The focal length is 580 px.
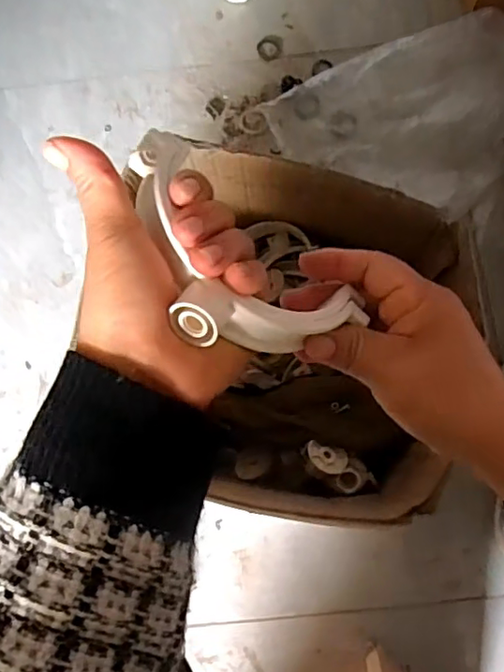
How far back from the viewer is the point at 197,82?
0.913 m

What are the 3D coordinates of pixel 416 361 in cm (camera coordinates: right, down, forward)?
(7.9, 1.2, 27.6)

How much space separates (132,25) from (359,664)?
0.991m

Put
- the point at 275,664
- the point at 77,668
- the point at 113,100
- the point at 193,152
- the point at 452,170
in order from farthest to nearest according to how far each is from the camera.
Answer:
the point at 113,100 > the point at 452,170 > the point at 275,664 > the point at 193,152 > the point at 77,668

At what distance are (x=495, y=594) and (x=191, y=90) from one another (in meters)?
0.838

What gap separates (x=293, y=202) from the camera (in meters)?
0.635

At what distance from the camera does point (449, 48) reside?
827 mm

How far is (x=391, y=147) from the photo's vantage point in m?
0.836

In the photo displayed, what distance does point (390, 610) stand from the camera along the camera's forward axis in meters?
0.730

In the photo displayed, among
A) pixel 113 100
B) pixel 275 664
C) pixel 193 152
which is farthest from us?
pixel 113 100

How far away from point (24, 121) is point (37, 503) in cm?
84.0

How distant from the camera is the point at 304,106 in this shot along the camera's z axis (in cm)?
87.2

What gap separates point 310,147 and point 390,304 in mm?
606

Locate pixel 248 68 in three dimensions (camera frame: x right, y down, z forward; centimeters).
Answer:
(-0.5, -42.8, 91.4)

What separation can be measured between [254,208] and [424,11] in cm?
51.4

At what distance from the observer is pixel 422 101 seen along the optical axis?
0.830m

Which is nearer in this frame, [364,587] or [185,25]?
[364,587]

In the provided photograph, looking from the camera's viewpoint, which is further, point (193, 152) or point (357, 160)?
point (357, 160)

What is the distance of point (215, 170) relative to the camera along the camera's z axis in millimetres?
620

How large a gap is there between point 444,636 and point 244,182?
60.1cm

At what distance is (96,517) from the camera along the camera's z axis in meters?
0.231

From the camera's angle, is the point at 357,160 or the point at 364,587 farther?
the point at 357,160

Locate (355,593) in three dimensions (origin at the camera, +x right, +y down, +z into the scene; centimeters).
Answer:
(13.0, 32.3, 73.1)
